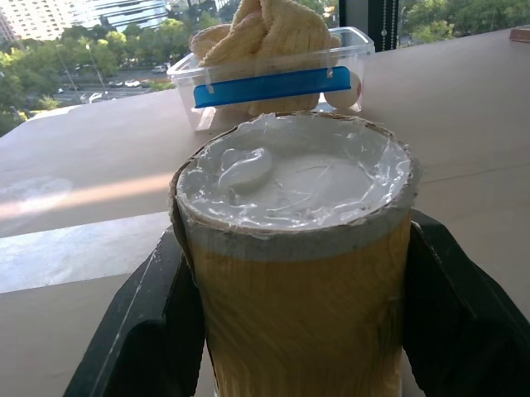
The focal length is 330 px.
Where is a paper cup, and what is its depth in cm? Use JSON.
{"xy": [295, 248], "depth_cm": 5.6}
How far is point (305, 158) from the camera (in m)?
0.081
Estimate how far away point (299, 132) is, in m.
0.086
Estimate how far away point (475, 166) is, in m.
0.224
